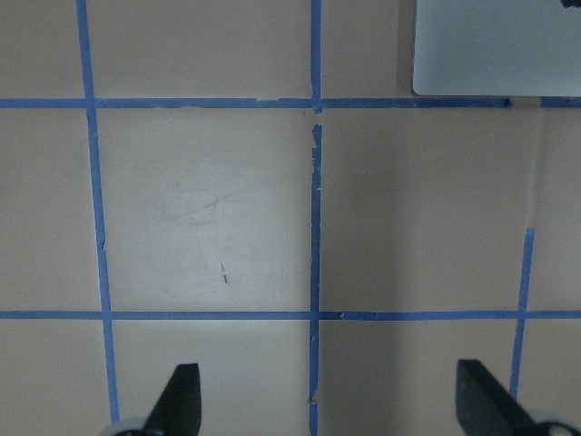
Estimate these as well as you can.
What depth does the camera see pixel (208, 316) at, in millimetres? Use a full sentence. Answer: The range from the camera to pixel (208, 316) is 492 mm.
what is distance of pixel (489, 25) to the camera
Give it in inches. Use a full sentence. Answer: Pixel (489, 25) has a depth from the camera of 16.8 in.
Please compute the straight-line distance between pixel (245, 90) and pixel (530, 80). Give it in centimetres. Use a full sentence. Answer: Going straight from pixel (245, 90) to pixel (530, 80) covers 29.7 cm.
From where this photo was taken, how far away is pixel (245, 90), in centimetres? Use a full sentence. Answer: Pixel (245, 90) has a depth from the camera of 44.4 cm.
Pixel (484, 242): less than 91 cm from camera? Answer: Yes
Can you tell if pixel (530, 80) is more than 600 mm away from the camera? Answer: No
